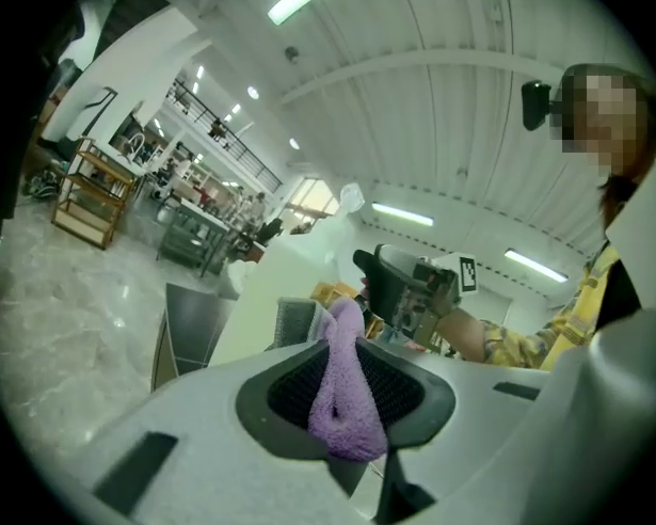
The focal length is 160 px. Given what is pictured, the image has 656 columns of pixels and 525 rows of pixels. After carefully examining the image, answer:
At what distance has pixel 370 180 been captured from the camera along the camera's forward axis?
117.59 inches

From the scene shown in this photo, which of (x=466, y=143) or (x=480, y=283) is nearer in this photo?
(x=466, y=143)

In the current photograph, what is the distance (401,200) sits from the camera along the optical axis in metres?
2.923

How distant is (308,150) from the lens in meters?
2.788

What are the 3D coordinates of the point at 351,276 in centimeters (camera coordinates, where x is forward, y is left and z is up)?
(465.5, -68.2, -42.3)

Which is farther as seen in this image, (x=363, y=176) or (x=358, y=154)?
(x=363, y=176)

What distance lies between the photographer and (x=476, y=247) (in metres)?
2.626

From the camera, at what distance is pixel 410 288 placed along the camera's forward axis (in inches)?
8.00

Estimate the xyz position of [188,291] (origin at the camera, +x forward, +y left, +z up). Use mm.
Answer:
(334, 349, -73)

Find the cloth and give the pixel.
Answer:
[345,386]

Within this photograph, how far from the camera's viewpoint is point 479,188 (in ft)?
5.096

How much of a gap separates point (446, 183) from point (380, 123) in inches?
50.30

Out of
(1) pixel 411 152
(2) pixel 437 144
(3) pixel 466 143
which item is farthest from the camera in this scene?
(1) pixel 411 152

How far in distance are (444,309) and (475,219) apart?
2.968 meters

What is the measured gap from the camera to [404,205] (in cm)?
303.4

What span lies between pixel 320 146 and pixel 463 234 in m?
3.351

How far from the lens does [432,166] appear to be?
182.0cm

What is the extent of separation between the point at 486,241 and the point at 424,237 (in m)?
1.574
